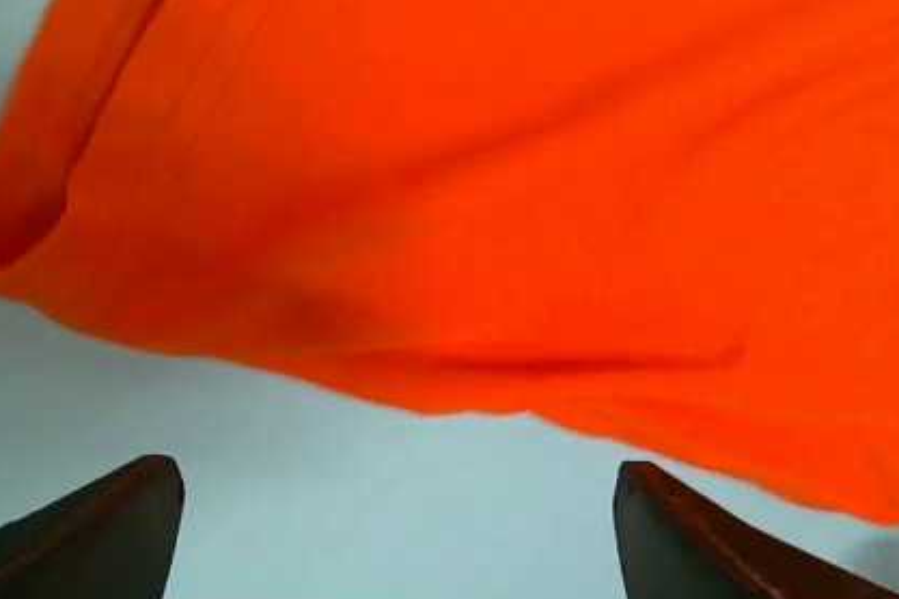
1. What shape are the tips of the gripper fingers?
They are tapered, narrowing to blunt, slightly rounded ends.
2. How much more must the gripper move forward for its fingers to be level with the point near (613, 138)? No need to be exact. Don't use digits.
One hundred seven millimetres.
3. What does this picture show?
It shows a close view of a bright orange piece of cloth with some creases, lying on a pale surface, with the two dark fingers of a gripper in the lower corners.
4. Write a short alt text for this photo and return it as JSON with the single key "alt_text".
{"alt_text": "Bright orange fabric on a pale surface, with two dark gripper fingers at the bottom of the view"}
